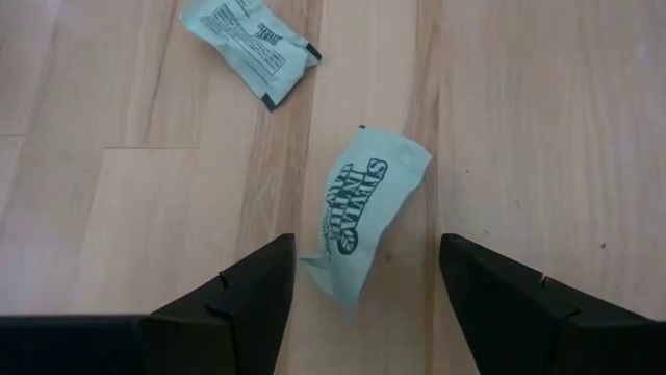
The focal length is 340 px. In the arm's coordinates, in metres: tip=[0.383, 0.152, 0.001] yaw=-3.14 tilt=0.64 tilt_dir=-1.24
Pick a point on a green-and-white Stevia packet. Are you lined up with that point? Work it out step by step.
Green-and-white Stevia packet: pixel (266, 52)
Where the gripper would land if it went straight down: (366, 246)
Gap right in the picture: about -0.038 m
Gap up in the picture: about 0.076 m
Picture right, in the arm's axes = (cos(yaw), sin(yaw)) = (cos(-3.14), sin(-3.14)) = (-1.000, -0.002)
Picture up, in the arm's axes = (-sin(yaw), cos(yaw)) = (0.002, -1.000)
Move = gap right * picture right + gap up * picture up = -0.038 * (-1.000, -0.002) + 0.076 * (0.002, -1.000) = (0.038, -0.076) m
New position = tip + move = (0.383, 0.152) + (0.038, -0.076) = (0.421, 0.076) m
Distance to move = sqrt(0.038^2 + (-0.076)^2) = 0.085 m
Lined up (within 0.02 m)? 0.085 >= 0.02, so no
